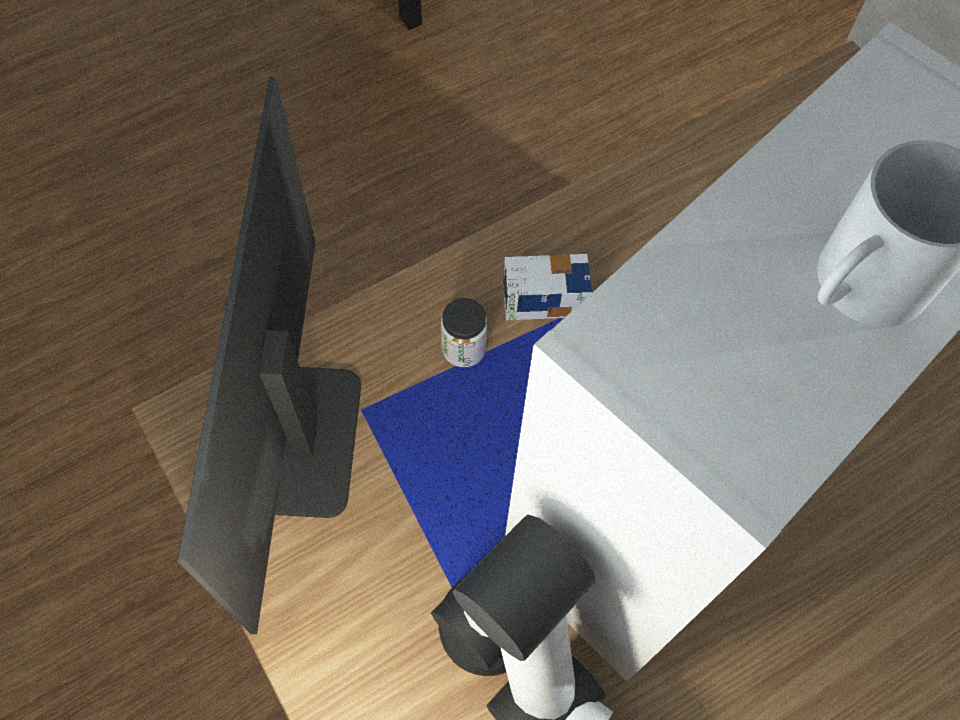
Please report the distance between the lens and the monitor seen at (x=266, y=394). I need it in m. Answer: about 1.18 m
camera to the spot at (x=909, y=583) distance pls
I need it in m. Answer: about 1.32 m
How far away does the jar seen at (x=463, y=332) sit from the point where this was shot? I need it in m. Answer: about 1.35 m
